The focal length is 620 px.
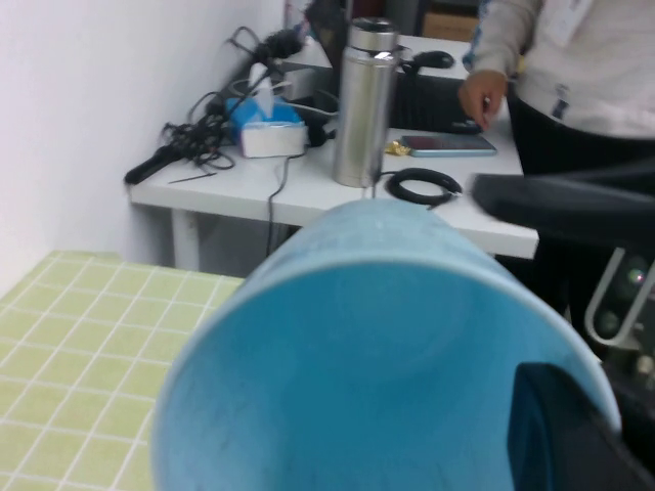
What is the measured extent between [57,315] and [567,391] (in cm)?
70.1

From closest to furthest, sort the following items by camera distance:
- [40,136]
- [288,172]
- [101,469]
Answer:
[101,469] → [40,136] → [288,172]

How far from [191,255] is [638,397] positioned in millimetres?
1011

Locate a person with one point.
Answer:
[573, 62]

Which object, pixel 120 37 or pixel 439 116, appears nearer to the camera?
pixel 120 37

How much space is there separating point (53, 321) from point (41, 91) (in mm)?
263

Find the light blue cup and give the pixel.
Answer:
(368, 358)

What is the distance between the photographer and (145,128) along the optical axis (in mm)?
972

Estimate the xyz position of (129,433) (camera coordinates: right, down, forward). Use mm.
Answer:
(-182, 165, 571)

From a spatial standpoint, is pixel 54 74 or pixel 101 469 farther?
pixel 54 74

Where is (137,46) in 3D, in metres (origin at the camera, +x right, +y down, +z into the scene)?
(-0.275, -0.296, 0.901)

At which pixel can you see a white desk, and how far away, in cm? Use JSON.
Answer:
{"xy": [307, 189], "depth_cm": 98.7}

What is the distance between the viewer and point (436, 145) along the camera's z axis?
1.127 m

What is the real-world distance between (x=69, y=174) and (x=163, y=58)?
0.923ft

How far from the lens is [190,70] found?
3.574ft

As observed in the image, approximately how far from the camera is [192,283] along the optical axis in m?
0.789

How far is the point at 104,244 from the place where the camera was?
92.5cm

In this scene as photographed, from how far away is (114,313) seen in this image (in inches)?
28.42

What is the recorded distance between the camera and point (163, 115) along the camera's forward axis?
1.020m

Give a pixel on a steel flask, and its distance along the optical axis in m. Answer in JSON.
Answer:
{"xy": [364, 102], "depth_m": 0.934}

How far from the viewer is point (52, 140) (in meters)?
0.758
